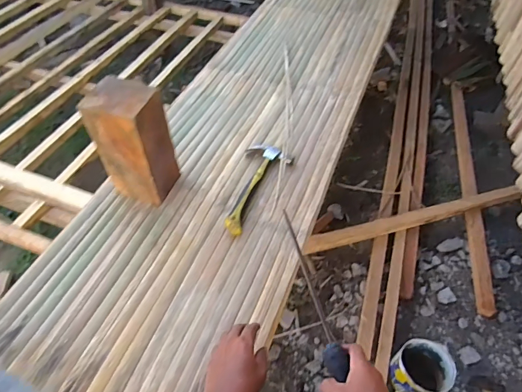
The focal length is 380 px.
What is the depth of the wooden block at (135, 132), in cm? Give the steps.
Edges: (105, 76), (164, 200)
Physical size across the line of sight ~ 28.2 cm
Size in pixels = sqrt((164 - 105)**2 + (200 - 76)**2) = 137 px
Distance = focal length * physical size / size in pixels = 380 * 28.2 / 137 = 78.2 cm
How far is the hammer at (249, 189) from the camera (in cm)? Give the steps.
Edges: (280, 149), (224, 225)
Physical size across the line of sight ~ 21.6 cm
Size in pixels = sqrt((280 - 224)**2 + (225 - 149)**2) = 94 px
Distance = focal length * physical size / size in pixels = 380 * 21.6 / 94 = 87.3 cm
